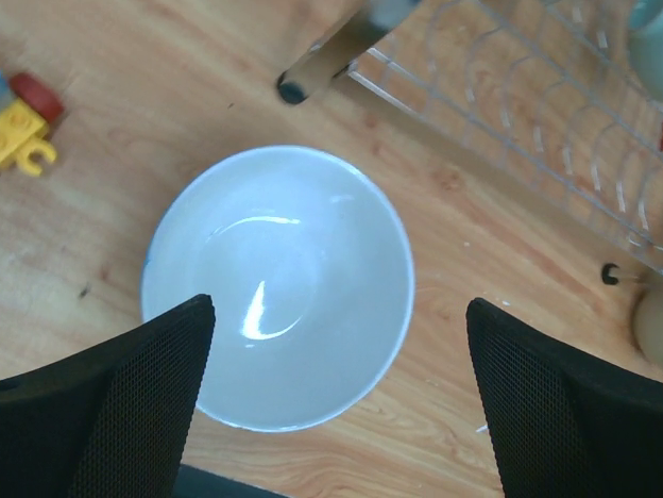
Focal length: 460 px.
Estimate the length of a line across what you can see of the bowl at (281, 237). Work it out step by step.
True size ≈ 15.2 cm
Edges: (211, 168), (354, 404)
Size in the image = sqrt((354 - 211)^2 + (404 - 168)^2) = 276 px
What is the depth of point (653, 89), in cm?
38.9
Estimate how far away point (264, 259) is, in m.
0.309
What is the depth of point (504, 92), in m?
0.411
